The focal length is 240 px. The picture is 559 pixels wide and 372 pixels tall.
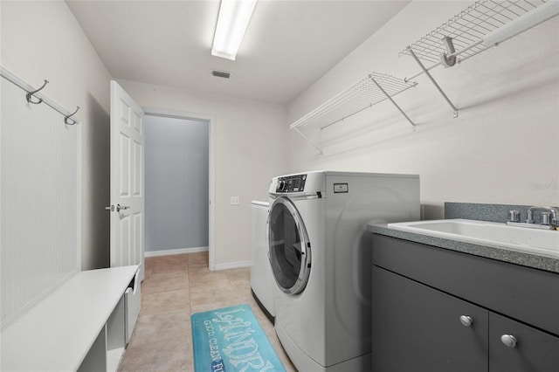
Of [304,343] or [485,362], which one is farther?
[304,343]

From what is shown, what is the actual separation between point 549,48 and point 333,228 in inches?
49.5

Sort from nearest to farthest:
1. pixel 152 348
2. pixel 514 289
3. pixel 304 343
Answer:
pixel 514 289
pixel 304 343
pixel 152 348

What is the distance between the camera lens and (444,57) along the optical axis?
1.12 meters

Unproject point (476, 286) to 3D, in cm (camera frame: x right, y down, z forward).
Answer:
(65, 33, 78)

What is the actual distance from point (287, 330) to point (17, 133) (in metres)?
1.75

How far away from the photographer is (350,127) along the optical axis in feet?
7.50

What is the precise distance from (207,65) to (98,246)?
81.7 inches

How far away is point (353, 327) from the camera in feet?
4.20

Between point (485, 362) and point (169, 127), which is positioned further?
point (169, 127)

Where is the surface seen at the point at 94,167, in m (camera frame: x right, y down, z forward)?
(-1.70, -0.17, 2.18)

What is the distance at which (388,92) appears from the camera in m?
1.83

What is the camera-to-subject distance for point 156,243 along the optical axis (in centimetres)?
388

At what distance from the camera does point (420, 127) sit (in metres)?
1.62

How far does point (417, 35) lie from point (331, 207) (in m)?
1.38

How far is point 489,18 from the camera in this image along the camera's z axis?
4.09 feet

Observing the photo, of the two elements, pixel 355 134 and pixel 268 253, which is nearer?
pixel 268 253

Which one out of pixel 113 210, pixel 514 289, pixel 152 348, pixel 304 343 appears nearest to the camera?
pixel 514 289

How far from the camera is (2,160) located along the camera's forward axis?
1.00 metres

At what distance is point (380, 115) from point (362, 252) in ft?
3.94

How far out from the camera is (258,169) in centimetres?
346

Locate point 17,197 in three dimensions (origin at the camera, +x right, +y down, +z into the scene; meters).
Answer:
(-1.21, 0.05, 1.09)

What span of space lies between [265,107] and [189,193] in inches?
77.2
